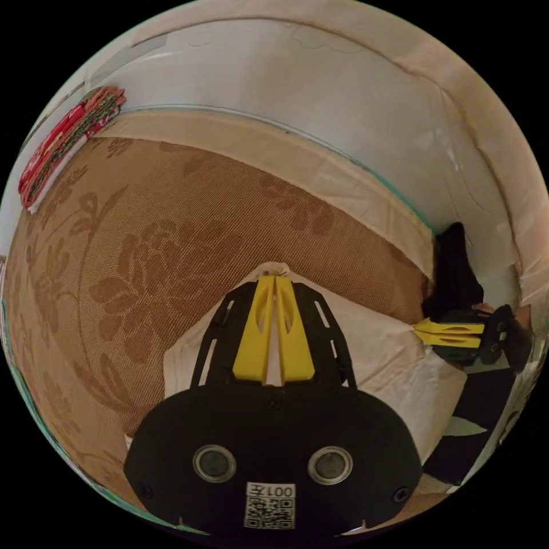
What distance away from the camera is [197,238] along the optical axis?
0.20 metres

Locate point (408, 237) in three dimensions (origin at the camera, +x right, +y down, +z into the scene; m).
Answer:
(0.309, -0.100, 0.297)

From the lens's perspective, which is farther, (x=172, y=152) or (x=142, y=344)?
(x=172, y=152)

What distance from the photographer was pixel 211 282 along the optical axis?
0.19 metres

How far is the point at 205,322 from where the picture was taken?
0.17 meters

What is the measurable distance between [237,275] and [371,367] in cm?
23.6

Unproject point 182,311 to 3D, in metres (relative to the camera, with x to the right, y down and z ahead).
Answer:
(-0.116, 0.039, 0.174)

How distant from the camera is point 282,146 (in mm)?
271

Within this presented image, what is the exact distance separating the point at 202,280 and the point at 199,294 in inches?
0.72

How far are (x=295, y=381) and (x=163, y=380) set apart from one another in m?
0.19

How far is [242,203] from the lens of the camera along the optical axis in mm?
222

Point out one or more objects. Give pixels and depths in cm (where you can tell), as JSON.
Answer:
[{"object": "brown floral mat", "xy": [143, 229], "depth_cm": 18.2}, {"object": "t-shirt", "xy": [372, 349], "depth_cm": 20.3}, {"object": "pale padded headboard", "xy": [343, 114]}]

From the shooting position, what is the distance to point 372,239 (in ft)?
0.86

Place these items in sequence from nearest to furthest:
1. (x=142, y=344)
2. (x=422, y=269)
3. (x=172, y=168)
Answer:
(x=142, y=344)
(x=172, y=168)
(x=422, y=269)

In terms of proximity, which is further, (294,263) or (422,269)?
(422,269)

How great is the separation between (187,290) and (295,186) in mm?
235

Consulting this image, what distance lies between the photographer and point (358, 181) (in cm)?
29.6

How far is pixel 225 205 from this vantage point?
215 mm
